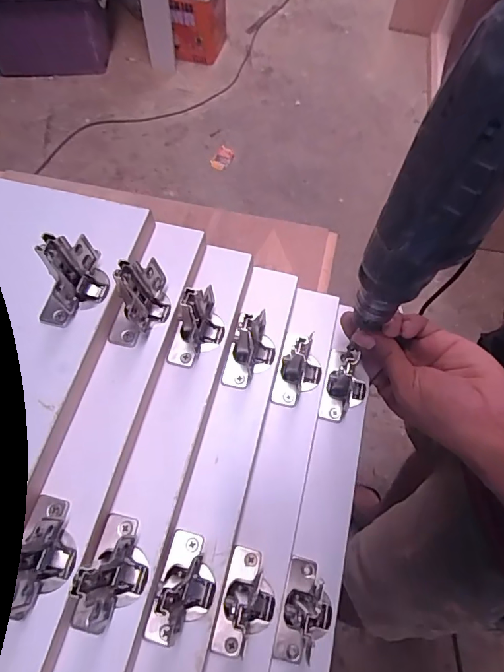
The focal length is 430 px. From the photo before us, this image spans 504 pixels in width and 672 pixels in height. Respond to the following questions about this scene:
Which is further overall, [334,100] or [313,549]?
[334,100]

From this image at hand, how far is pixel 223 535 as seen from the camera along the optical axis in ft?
0.967

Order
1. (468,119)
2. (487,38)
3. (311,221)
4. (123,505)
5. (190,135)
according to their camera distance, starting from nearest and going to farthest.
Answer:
(487,38), (468,119), (123,505), (311,221), (190,135)

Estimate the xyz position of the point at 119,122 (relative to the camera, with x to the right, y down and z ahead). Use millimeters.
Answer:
(-547, -883, 1775)

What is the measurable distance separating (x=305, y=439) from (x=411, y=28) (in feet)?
7.719

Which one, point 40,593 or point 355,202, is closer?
point 40,593

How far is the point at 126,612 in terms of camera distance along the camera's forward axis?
0.263 metres

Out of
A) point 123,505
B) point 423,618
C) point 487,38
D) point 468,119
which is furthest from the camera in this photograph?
point 423,618

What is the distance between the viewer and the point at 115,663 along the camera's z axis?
0.254 meters

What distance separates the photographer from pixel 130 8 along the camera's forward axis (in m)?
2.194

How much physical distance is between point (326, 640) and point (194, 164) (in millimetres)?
1676

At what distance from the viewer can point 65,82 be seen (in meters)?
1.937

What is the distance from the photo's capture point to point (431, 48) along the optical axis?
2039 mm

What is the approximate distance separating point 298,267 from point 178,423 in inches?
8.80

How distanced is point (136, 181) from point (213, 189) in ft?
0.954

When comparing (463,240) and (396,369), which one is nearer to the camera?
(463,240)

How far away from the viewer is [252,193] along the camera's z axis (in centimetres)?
162.9

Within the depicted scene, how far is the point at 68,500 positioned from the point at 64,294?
0.134 meters

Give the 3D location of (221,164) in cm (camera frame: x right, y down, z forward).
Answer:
(-12.1, -67.4, 168.9)

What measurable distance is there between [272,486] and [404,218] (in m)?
0.217

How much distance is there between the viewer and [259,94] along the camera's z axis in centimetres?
184.2

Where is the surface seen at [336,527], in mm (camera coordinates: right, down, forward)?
(65, 148, 332)

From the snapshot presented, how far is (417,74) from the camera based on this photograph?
190.9 centimetres
